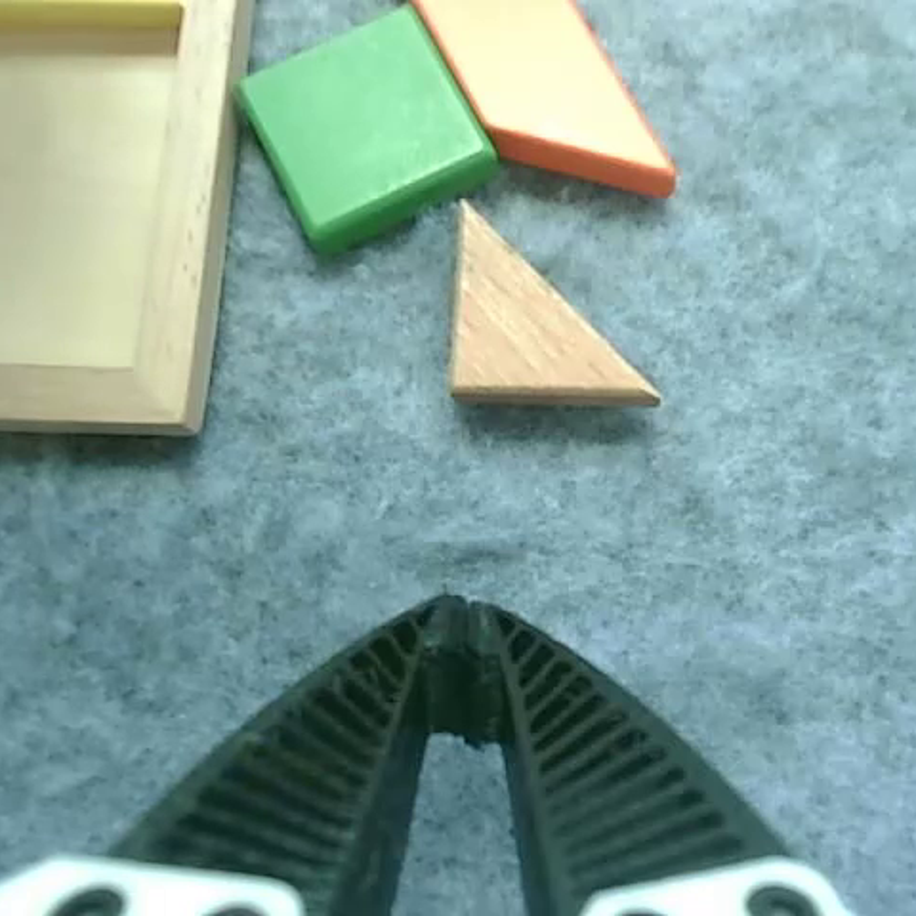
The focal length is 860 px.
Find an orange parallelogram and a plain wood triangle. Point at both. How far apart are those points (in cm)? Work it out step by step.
Orange parallelogram: pixel (548, 86), depth ≈ 15.4 cm
Plain wood triangle: pixel (520, 334), depth ≈ 14.4 cm
Difference in the image plane ≈ 4.6 cm
Depth difference = 15.4 - 14.4 = 1.0 cm
Distance = √(difference in the image plane² + depth difference²) = √(4.6² + 1.0²) = 4.7 cm
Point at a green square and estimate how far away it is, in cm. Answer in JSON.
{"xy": [369, 124], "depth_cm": 15.3}
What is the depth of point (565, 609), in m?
0.144
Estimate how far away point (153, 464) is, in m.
0.150
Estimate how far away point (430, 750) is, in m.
0.140
